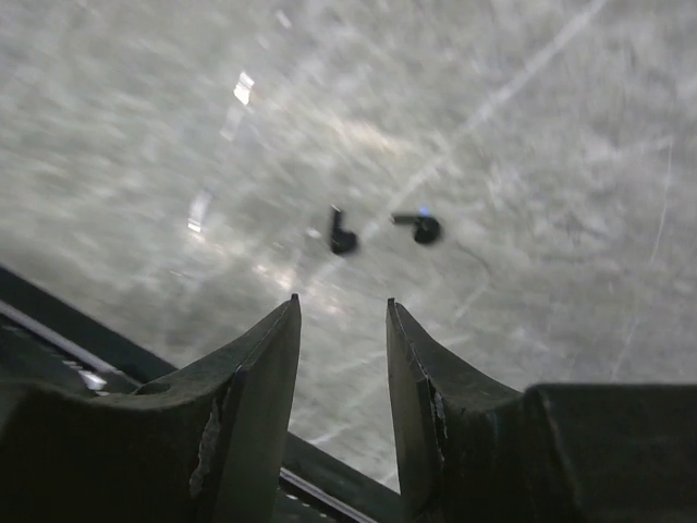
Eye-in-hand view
1. how far forward must the claw go to be level with the tiny black earbud at pixel (x=427, y=228)
I need it in cm.
10.1 cm.
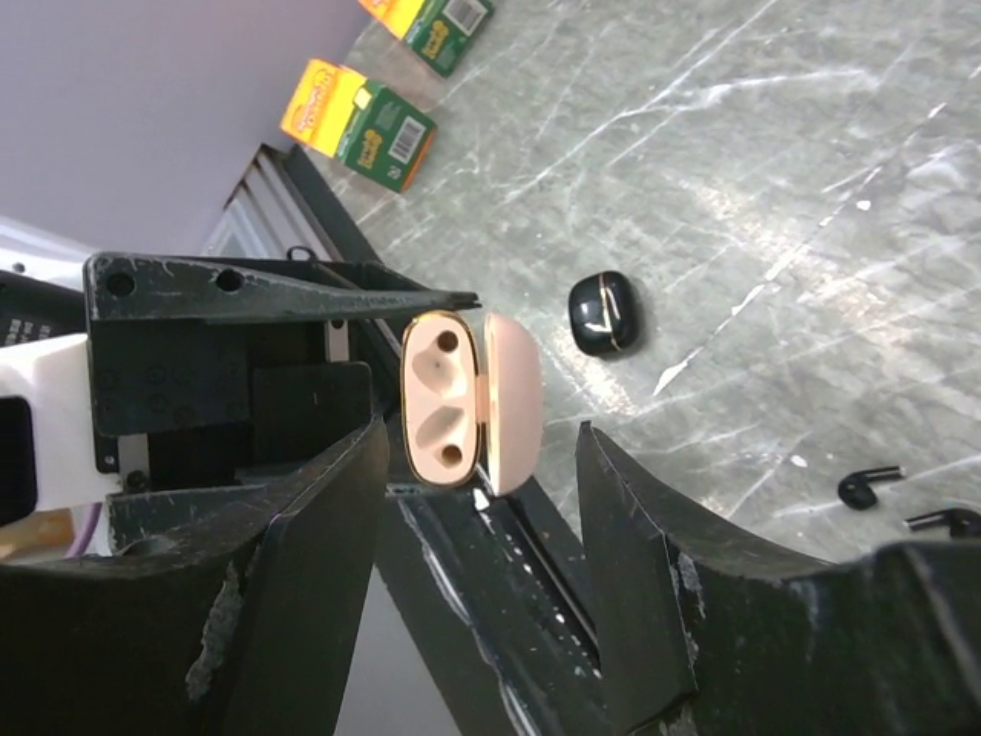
2. how far forward must the claw go to be level with the cream charging case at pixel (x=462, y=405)
I need it in cm.
2.4 cm.
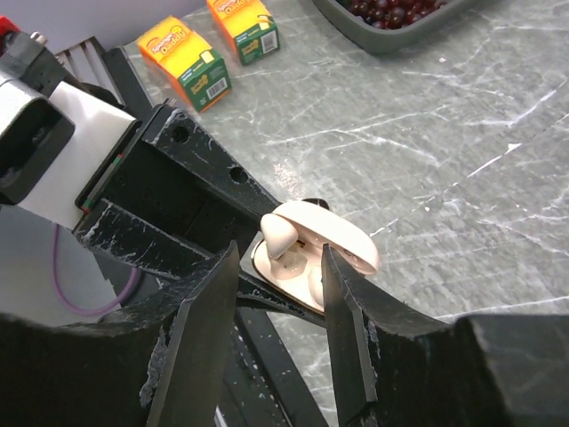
3. how far forward must the claw go to be level with the cream charging case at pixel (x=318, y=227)
I need it in cm.
0.9 cm.
